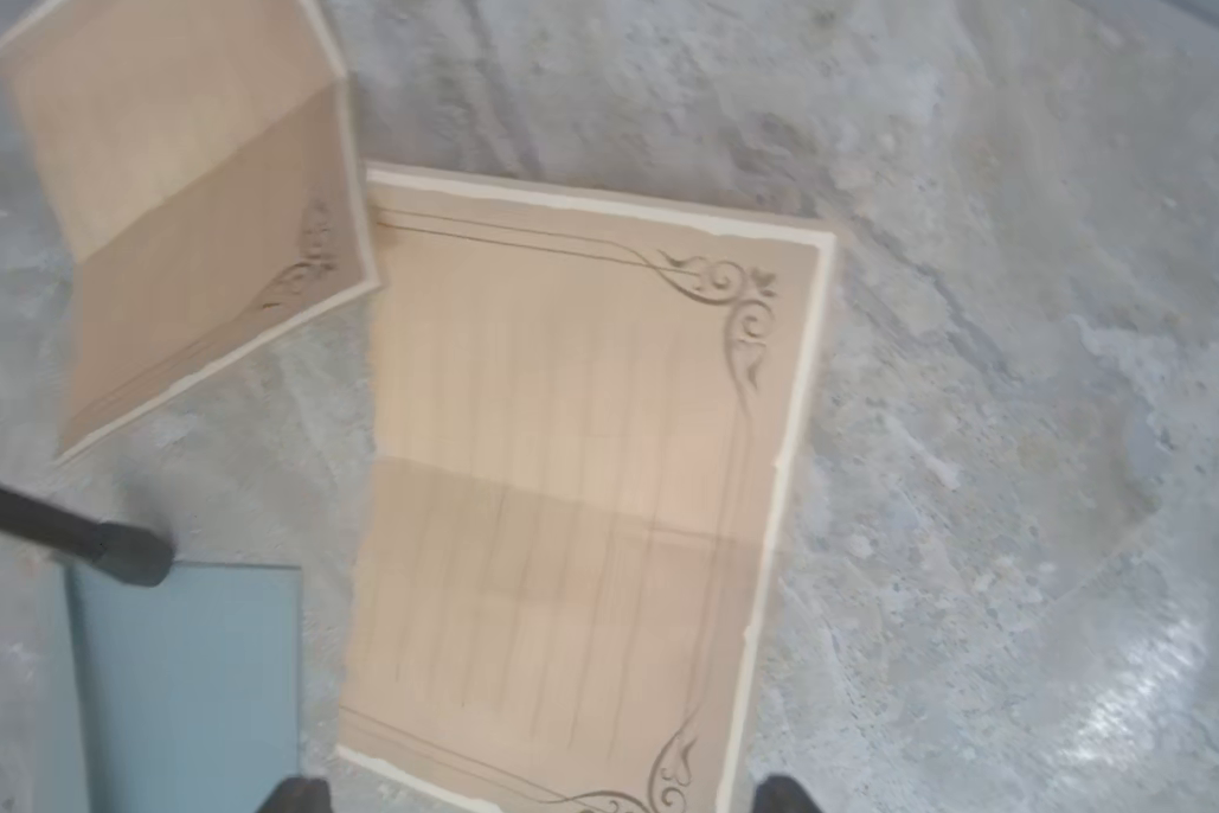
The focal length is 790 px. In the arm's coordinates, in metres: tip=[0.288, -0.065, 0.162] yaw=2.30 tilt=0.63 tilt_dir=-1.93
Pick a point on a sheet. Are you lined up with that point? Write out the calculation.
Sheet: pixel (594, 334)
Going straight down, the gripper lands at: (697, 585)
Gap right in the picture ≈ -0.031 m
Gap up in the picture ≈ 0.069 m
Picture right, in the arm's axes = (cos(yaw), sin(yaw)) = (cos(2.30), sin(2.30)) = (-0.666, 0.746)
Picture up, in the arm's axes = (-sin(yaw), cos(yaw)) = (-0.746, -0.666)
Move = gap right · picture right + gap up · picture up = -0.031 · (-0.666, 0.746) + 0.069 · (-0.746, -0.666) = (-0.031, -0.069) m
New position = tip + move = (0.288, -0.065) + (-0.031, -0.069) = (0.257, -0.134) m
Distance to move = √((-0.031)² + (-0.069)²) = 0.076 m
Lined up (within 0.02 m)? 0.076 ≥ 0.02, so no
